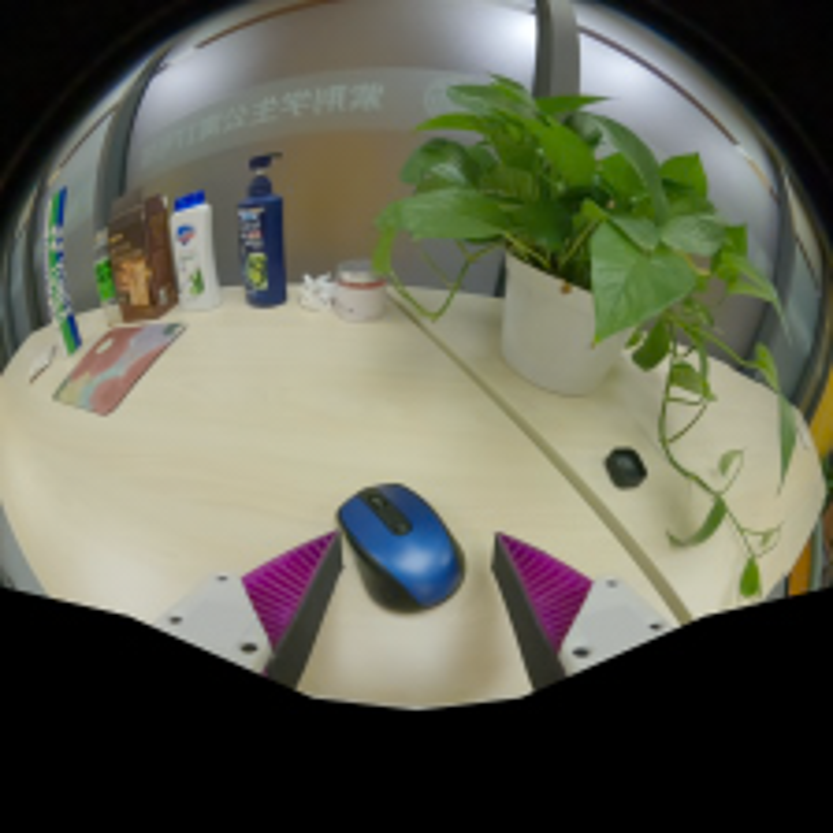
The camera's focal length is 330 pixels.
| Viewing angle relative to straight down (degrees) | 46 deg |
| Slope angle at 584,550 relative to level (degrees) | 0 deg |
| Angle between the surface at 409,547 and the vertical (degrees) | 83 deg |
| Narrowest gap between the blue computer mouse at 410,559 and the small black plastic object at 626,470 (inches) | 7.0 inches |
